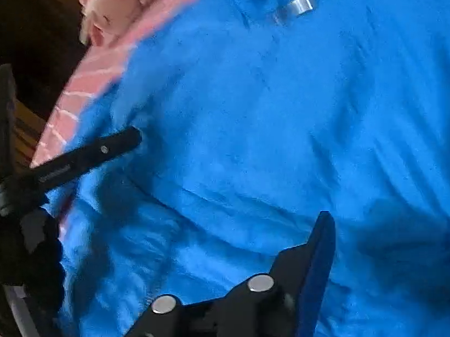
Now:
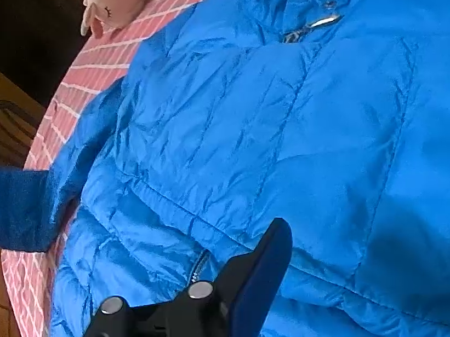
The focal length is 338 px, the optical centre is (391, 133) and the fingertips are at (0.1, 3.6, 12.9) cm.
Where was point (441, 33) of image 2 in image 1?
[407, 2]
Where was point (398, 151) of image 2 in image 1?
[362, 106]
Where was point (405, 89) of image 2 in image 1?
[369, 50]
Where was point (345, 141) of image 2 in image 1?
[312, 101]
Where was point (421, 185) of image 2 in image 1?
[383, 134]
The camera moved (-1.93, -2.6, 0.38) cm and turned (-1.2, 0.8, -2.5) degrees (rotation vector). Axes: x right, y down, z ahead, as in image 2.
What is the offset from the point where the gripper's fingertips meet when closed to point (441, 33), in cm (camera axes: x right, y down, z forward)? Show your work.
In image 1: (407, 2)
Lens distortion: too large to triangulate
Depth by eye ≈ 19.7 cm
Right of the camera ≈ 3.0 cm
Down from the camera ≈ -6.1 cm
Offset = (right, down, depth) - fingertips = (3.0, -6.1, 19.7) - (0.1, 3.6, 12.9) = (2.9, -9.7, 6.8) cm
Would closing now pinch that exact spot? no
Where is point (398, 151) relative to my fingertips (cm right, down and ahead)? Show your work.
In image 1: (362, 106)
Lens distortion: small
Corrected for the turn = (362, 106) rotated by (1.2, -0.8, 2.5) degrees = (359, 97)
Disparity in y = 97 - 151 = -54 px
Pixels from centre = 97 - 133 = -36 px
Depth = (focal length * move down - pixels from centre * move ahead) / disparity = (338 * (-2.6) - (-36) * 0.38) / (-54) = (-878.8 - (-13.68)) / (-54) = -865.12 / (-54) = 16.0 cm
Right of the camera = (x - centre x) * depth / focal length = (398 - 391) * 16.0 / 338 = 0.3 cm
Down from the camera = (y - centre y) * depth / focal length = (151 - 133) * 16.0 / 338 = 0.9 cm
Offset = (right, down, depth) - fingertips = (0.3, 0.9, 16.0) - (0.1, 3.6, 12.9) = (0.2, -2.7, 3.1) cm
Would closing now pinch that exact spot? no
